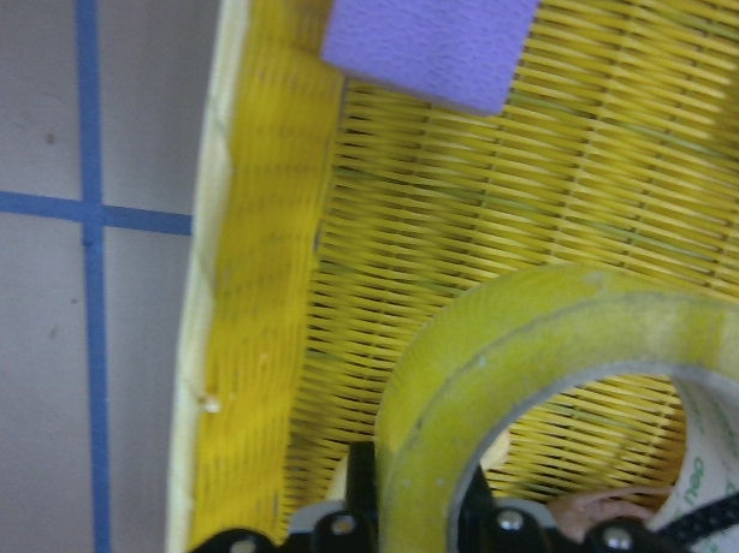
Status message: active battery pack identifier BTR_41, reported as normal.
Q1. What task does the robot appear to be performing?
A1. Moving a tape roll at a basket

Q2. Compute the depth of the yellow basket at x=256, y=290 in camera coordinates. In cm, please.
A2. 22.3 cm.

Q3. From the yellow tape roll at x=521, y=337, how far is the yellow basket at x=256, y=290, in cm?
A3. 12.6 cm.

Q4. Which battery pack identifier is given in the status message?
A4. The battery pack identifier given is BTR_41.

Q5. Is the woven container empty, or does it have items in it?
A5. It has items in it

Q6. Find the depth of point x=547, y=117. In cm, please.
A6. 23.3 cm.

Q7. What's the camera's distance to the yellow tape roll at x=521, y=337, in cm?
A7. 12.5 cm.

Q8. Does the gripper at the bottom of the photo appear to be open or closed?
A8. Closed around an object

